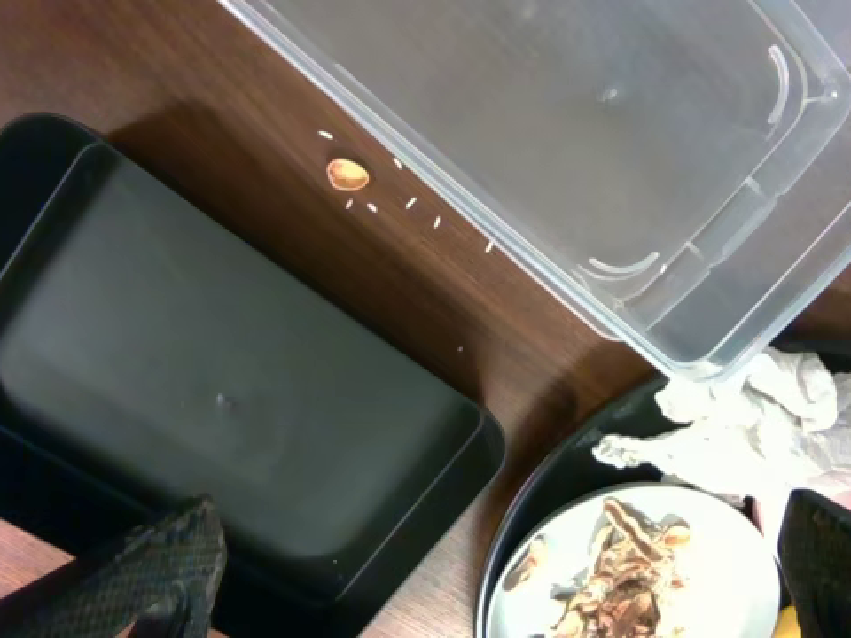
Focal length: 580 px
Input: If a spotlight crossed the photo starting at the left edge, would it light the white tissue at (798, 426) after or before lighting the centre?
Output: after
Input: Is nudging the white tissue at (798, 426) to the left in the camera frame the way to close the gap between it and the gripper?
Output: yes
